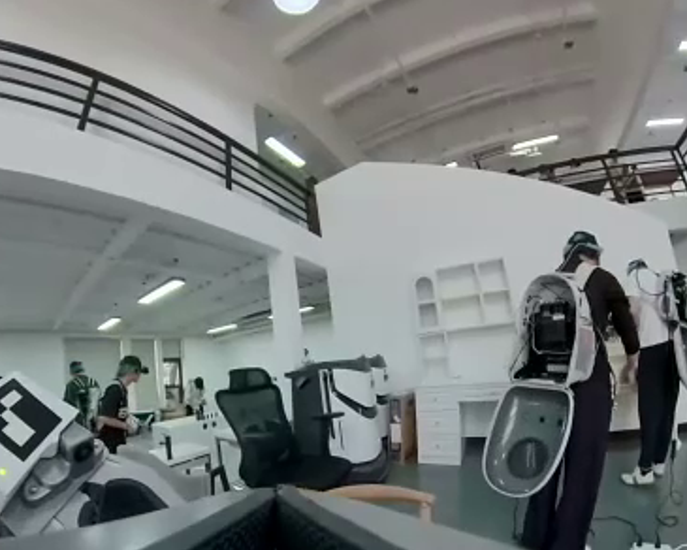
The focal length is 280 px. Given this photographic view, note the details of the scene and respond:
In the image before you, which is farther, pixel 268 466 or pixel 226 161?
pixel 226 161

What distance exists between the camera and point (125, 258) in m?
2.702

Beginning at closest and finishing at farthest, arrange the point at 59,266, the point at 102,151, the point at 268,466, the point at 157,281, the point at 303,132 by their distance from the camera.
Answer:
the point at 268,466 → the point at 102,151 → the point at 59,266 → the point at 157,281 → the point at 303,132

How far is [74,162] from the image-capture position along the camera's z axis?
4.642 ft

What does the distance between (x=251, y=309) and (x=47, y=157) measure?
4663 mm

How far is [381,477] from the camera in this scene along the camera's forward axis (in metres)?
1.936

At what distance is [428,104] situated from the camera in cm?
618.0

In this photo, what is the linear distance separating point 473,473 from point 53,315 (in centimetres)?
671.9

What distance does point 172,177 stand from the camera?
82.77 inches

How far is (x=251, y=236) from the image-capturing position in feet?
9.159

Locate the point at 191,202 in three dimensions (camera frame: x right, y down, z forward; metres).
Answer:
(-1.245, -0.667, 2.227)

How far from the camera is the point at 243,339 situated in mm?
6135

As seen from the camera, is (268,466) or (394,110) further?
(394,110)

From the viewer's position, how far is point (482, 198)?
10.453 ft

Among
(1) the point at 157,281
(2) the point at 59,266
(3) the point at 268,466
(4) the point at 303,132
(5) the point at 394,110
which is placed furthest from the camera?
(5) the point at 394,110

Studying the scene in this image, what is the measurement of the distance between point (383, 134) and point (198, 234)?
18.444 feet

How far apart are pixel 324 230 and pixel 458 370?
97.13 inches

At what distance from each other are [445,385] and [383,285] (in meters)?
1.386

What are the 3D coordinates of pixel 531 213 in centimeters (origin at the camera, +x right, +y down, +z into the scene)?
(197.5, -70.7, 293.3)

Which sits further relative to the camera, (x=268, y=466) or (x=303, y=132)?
(x=303, y=132)

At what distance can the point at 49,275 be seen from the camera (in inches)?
100.28

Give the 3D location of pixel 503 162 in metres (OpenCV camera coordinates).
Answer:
(4.052, -2.925, 7.140)

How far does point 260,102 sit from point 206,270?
2712mm
